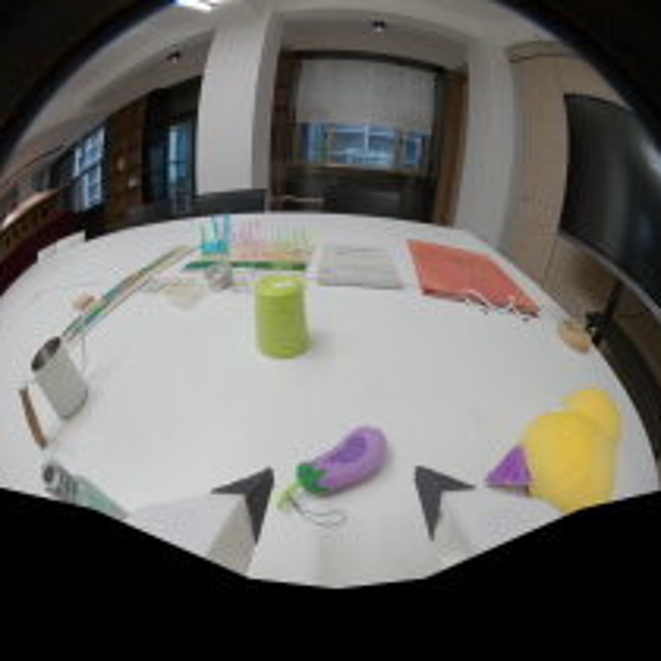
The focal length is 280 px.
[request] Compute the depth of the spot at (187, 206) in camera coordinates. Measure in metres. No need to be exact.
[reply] 4.5 m
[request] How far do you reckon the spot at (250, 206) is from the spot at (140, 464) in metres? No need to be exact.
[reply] 1.5 m
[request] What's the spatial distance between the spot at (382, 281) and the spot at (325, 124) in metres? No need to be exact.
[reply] 4.4 m
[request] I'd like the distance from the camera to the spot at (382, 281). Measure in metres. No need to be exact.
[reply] 0.5 m
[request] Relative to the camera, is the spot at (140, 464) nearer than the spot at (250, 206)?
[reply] Yes
